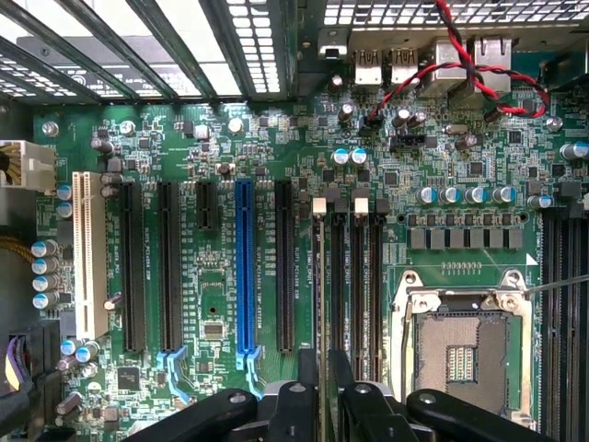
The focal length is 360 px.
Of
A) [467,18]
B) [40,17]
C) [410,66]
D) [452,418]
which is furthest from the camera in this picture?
[410,66]

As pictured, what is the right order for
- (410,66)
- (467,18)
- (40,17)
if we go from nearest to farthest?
(40,17)
(467,18)
(410,66)

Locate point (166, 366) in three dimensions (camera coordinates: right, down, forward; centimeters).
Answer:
(-6.6, 7.3, 18.7)

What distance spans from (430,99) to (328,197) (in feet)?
0.25

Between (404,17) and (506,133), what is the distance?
3.53 inches

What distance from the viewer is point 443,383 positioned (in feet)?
0.64

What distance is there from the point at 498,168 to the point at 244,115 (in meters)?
0.14

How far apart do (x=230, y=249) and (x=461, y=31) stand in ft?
0.50

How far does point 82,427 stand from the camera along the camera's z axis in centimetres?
19.9

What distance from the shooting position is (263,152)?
19.6cm

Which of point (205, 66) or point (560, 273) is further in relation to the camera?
point (560, 273)

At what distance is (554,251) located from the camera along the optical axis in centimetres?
19.4

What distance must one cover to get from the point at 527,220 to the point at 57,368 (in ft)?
0.87

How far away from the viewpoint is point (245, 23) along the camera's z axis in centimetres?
11.5

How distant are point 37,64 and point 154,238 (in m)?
0.09

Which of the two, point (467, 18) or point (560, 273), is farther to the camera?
point (560, 273)

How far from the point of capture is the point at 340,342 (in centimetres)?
19.6

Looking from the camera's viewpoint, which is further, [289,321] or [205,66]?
[289,321]

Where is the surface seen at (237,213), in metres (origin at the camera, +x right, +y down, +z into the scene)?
(-0.029, -0.006, 0.188)

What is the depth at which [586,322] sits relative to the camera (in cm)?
19.5

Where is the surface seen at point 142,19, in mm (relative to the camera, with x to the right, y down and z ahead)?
(-47, -64, 112)

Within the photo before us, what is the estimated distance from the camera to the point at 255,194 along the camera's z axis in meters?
0.20

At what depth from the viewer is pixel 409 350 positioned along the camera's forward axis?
0.643ft
